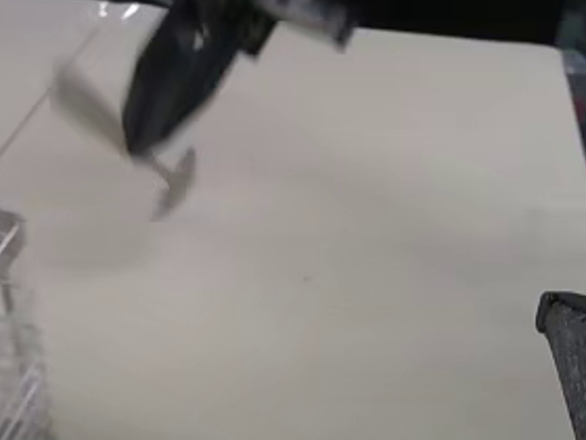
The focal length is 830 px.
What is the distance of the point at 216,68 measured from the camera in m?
0.339

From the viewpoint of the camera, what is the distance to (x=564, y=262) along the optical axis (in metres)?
0.486

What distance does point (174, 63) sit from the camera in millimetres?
333

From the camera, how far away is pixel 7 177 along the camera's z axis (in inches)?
20.01

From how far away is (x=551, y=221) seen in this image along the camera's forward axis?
51.8 centimetres

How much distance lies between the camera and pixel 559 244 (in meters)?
0.499

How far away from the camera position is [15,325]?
282mm

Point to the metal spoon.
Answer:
(170, 181)
